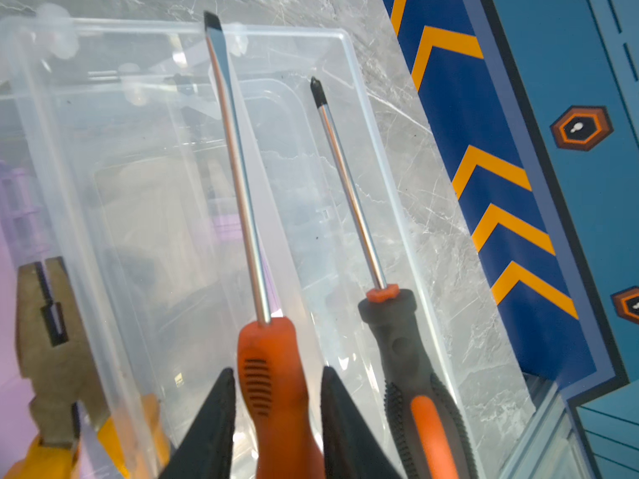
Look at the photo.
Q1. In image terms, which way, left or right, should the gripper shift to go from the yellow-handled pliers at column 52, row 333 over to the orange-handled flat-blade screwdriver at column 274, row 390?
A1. Right

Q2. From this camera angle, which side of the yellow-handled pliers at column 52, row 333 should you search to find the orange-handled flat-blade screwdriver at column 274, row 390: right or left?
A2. Right

